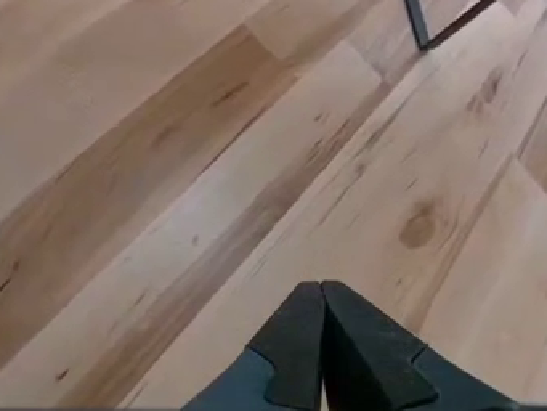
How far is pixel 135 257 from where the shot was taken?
23.2cm

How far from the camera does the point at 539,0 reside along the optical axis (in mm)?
412

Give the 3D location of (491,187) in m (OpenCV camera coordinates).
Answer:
(0.141, -0.012, 0.335)

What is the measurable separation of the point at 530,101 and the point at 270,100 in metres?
0.21

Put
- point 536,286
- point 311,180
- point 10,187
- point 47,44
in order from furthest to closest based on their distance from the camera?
point 536,286, point 311,180, point 47,44, point 10,187

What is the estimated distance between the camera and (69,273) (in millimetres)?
220

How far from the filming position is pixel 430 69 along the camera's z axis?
34.0 centimetres

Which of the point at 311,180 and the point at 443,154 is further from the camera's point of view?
the point at 443,154

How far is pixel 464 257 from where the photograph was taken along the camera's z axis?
0.31 m

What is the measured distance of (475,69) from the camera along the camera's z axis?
358mm

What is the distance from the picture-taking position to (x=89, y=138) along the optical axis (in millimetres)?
238

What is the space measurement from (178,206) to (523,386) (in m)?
0.23

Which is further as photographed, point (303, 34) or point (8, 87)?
point (303, 34)

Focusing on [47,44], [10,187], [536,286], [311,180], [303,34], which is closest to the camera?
[10,187]

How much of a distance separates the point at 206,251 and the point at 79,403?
0.08 m

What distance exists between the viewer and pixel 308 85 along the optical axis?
0.972ft

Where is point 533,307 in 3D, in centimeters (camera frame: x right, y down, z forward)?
(16.4, 6.4, 32.4)

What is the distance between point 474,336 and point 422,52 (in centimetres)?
18.2

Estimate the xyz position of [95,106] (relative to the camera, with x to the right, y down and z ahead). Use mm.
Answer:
(-83, -46, 243)

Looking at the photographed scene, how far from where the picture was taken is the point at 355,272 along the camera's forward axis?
27.7cm

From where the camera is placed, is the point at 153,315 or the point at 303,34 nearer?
the point at 153,315

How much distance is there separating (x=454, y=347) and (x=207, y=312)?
0.15 metres

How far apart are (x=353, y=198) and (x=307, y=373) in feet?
0.75
